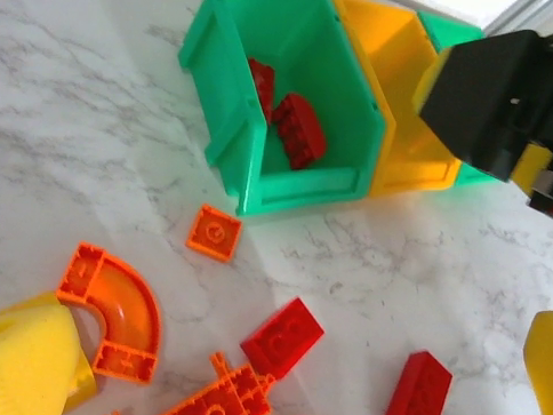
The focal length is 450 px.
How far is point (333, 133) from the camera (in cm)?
38.3
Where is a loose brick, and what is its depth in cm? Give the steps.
Pixel: (418, 400)
Edge pixels: (394, 392), (443, 408)
Size in pixels = sqrt((443 - 394)**2 + (408 - 392)**2) = 52 px
Physical size ~ 3.8 cm
Depth = focal length * physical size / size in pixels = 450 * 3.8 / 52 = 32.9 cm
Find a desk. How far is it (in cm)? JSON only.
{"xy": [47, 92], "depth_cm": 30.0}
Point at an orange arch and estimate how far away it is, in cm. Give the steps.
Pixel: (115, 314)
Edge pixels: (79, 244), (148, 380)
Size in pixels = sqrt((148 - 79)**2 + (380 - 244)**2) = 153 px
Physical size ~ 8.6 cm
Depth = focal length * physical size / size in pixels = 450 * 8.6 / 153 = 25.3 cm
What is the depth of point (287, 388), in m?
0.299
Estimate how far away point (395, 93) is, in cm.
48.1
